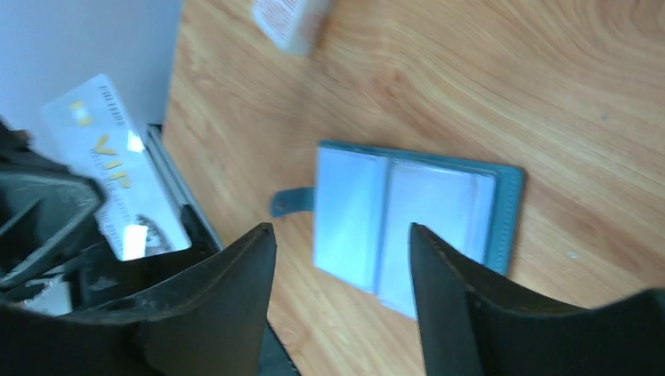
Input: The white card located at (115, 167) closer than the spot at (381, 116)?
Output: Yes.
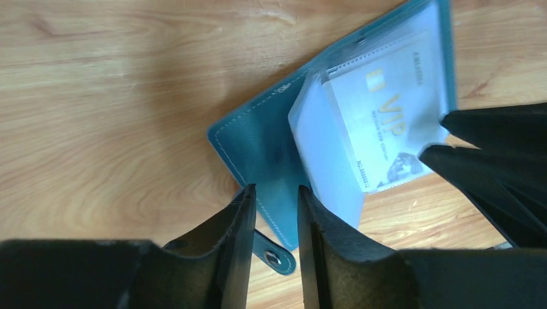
Input: The spot at (198, 44) closer than the spot at (528, 25)?
Output: Yes.
